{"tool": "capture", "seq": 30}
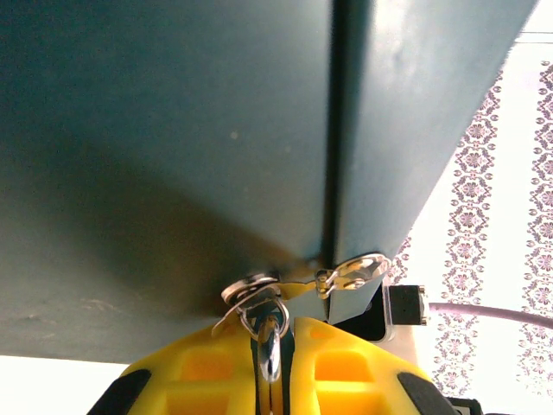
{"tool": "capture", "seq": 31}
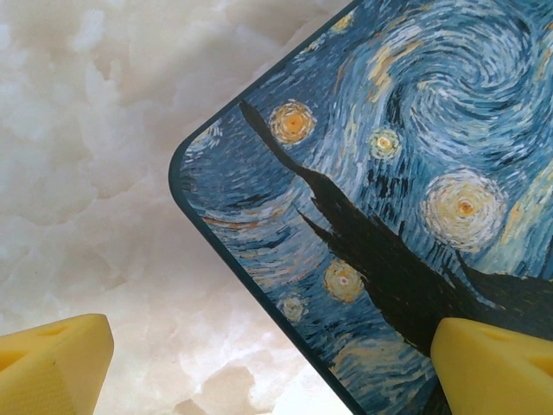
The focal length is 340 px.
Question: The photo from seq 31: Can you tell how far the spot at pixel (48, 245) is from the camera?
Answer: 17.1 cm from the camera.

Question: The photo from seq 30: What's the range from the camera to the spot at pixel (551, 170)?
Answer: Approximately 63.0 cm.

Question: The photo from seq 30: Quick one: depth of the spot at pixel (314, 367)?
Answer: It's 6.6 cm away.

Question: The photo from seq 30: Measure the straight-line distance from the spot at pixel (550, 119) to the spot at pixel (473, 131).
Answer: They're about 13.5 cm apart.

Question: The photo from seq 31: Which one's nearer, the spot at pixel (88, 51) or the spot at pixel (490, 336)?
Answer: The nearer one is the spot at pixel (490, 336).

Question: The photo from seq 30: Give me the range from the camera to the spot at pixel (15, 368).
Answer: It's about 13.1 cm away.

